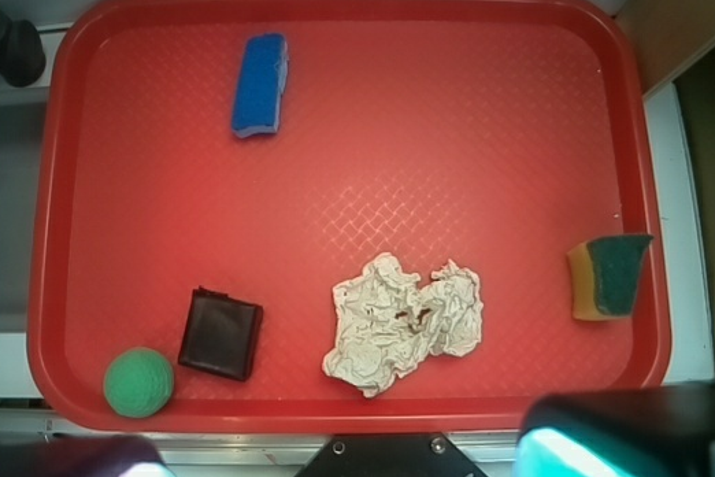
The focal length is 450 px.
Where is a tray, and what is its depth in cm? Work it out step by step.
Location: (347, 6)
Edges: (37, 209), (655, 209)
Apparent size = 655 - 37 = 618 px
True size: about 41.9 cm
Depth = focal length * true size / apparent size = 450 * 41.9 / 618 = 30.5 cm
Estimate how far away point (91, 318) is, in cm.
29.5
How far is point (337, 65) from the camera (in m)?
0.32
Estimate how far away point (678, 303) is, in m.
0.31
